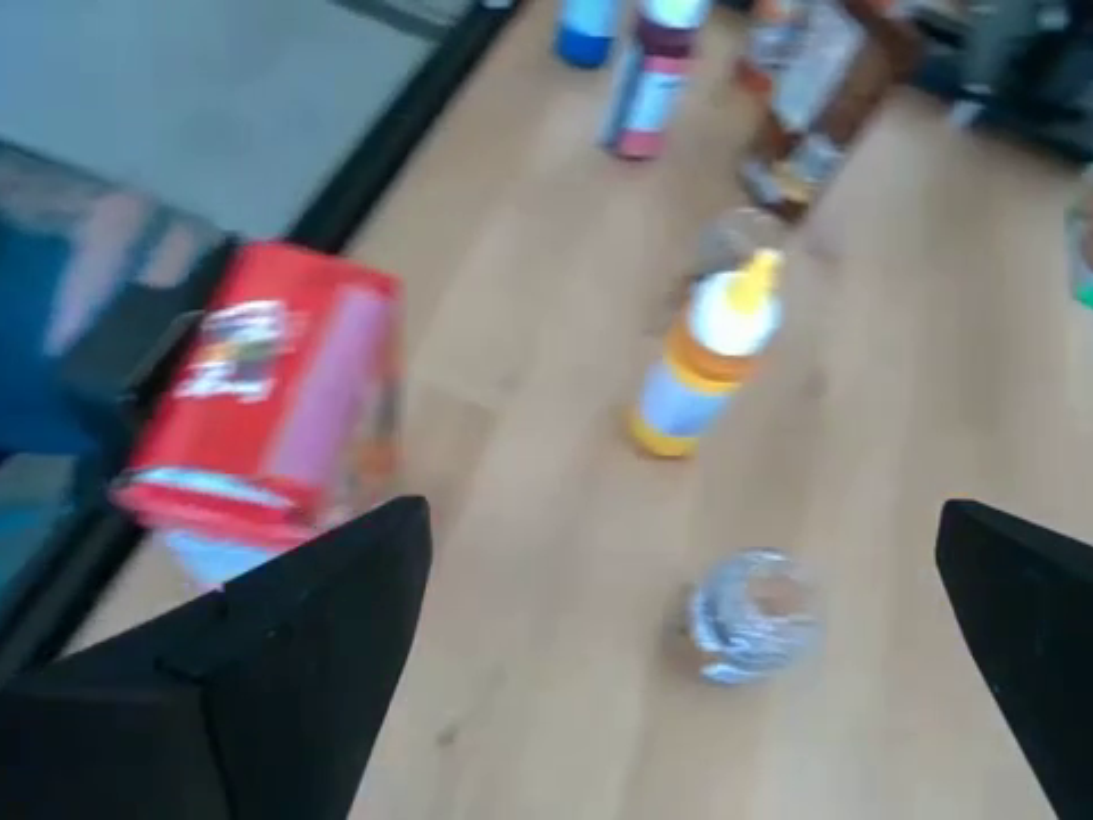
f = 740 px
Viewed in portrait after an anticlockwise quarter-turn, does the orange-and-white bottle at (725, 329) lie toward the top or bottom?
top

Which side of the image centre has room free of the orange-and-white bottle at (725, 329), left or right?
left

